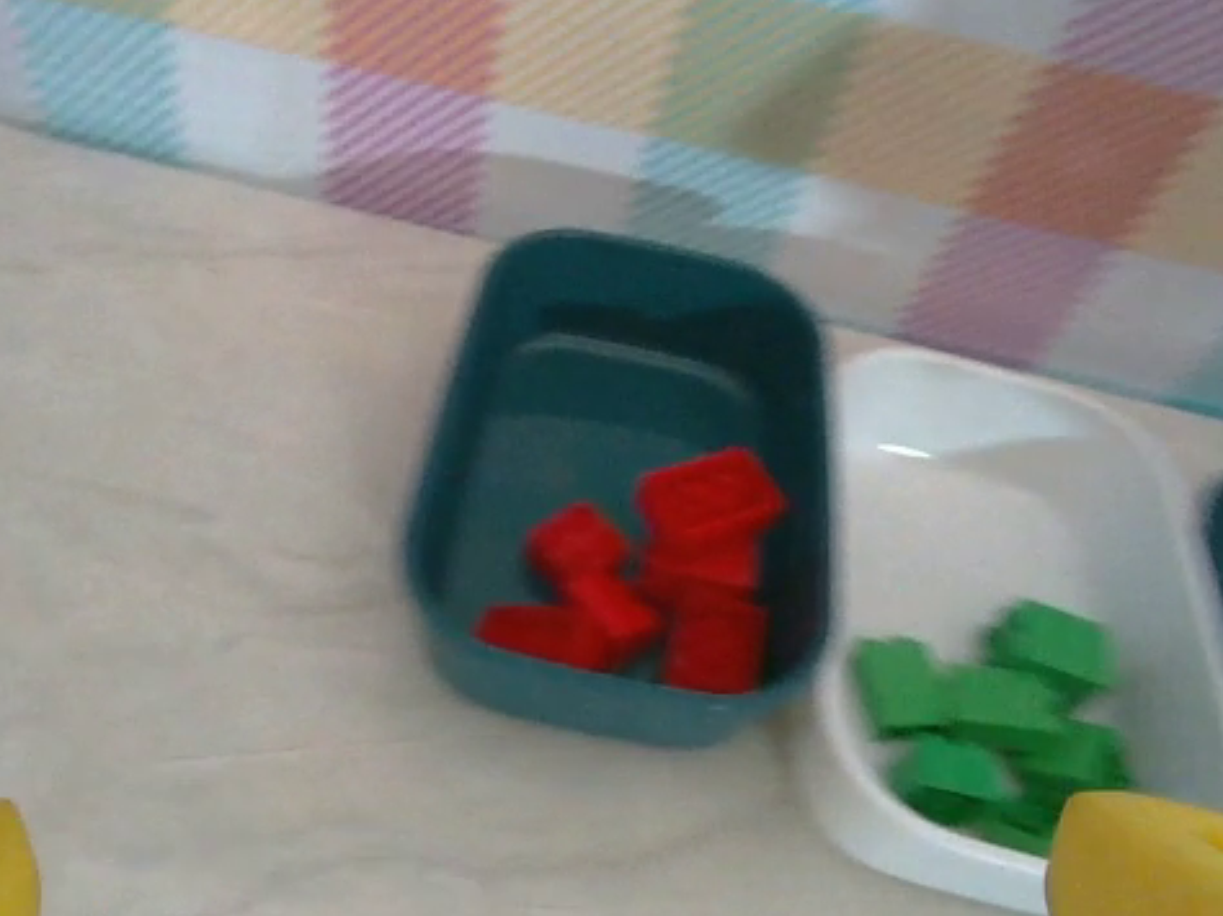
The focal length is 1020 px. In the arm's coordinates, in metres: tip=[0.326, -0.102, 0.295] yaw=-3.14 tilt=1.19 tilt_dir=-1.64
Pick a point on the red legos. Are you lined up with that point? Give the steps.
Red legos: pixel (659, 571)
Going straight down, the gripper lands: below the image
Error right in the image ≈ 0.095 m
Error up in the image ≈ 0.211 m
Image right, in the arm's axes = (cos(yaw), sin(yaw)) = (cos(-3.14), sin(-3.14)) = (-1.000, -0.002)
Image up, in the arm's axes = (-sin(yaw), cos(yaw)) = (0.002, -1.000)
Move = error right × image right + error up × image up = 0.095 × (-1.000, -0.002) + 0.211 × (0.002, -1.000) = (-0.095, -0.211) m
New position = tip + move = (0.326, -0.102) + (-0.095, -0.211) = (0.231, -0.313) m
Distance to move = √((-0.095)² + (-0.211)²) = 0.231 m
Lined up (within 0.02 m)? 0.231 ≥ 0.02, so no
